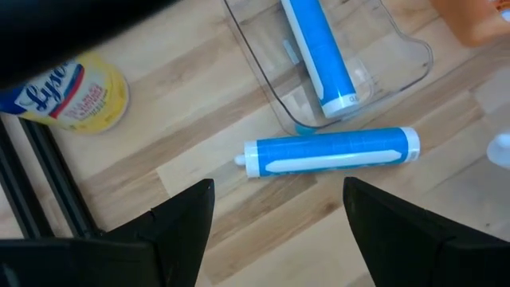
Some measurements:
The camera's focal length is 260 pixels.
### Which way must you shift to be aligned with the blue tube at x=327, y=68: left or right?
right

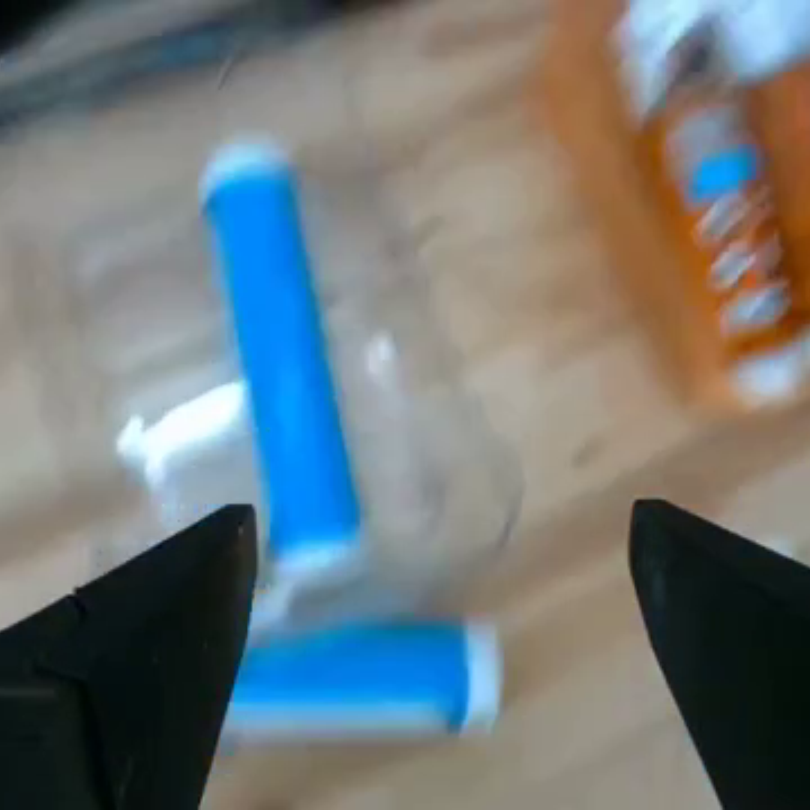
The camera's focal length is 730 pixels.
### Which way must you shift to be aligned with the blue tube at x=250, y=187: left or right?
left

